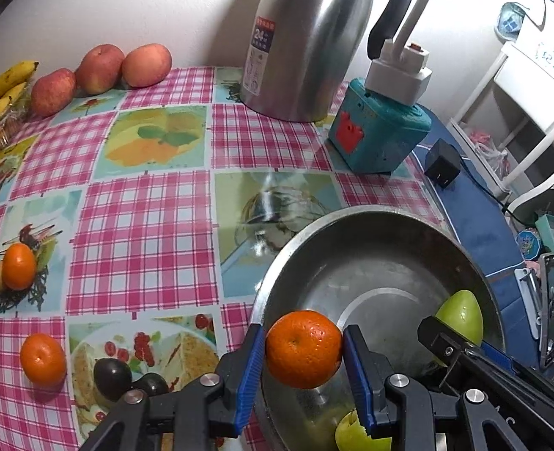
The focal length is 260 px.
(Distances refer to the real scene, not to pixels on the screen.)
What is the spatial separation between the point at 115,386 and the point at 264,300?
0.107m

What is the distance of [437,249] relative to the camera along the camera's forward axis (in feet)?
0.675

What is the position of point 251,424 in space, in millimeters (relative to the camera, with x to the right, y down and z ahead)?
(-19, 121, 126)

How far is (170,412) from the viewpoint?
0.198 feet

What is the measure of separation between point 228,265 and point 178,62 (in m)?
0.357

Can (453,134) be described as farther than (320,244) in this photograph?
Yes

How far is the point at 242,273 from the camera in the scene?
7.19 inches

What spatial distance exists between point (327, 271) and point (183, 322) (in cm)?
11.0

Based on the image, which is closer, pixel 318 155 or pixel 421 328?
pixel 421 328

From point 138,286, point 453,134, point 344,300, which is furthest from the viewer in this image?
point 453,134

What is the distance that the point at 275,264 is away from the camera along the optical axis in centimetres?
15.5

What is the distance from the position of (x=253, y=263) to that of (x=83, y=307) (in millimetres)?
134

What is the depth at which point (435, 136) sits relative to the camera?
0.396 metres

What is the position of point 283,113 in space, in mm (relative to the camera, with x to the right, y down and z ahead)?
(5, -135, 292)

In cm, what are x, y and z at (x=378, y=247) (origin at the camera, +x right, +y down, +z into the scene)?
(8.6, 1.8, 20.9)

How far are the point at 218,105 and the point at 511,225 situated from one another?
50.8 cm

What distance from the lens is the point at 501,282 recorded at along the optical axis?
0.780ft

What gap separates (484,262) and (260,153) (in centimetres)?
29.8

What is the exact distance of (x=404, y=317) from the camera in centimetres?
18.6

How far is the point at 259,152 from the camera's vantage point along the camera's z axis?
0.254 meters

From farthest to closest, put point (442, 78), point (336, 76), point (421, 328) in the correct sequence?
point (442, 78)
point (336, 76)
point (421, 328)

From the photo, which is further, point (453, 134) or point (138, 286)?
point (453, 134)

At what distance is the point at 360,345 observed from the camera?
9.5cm
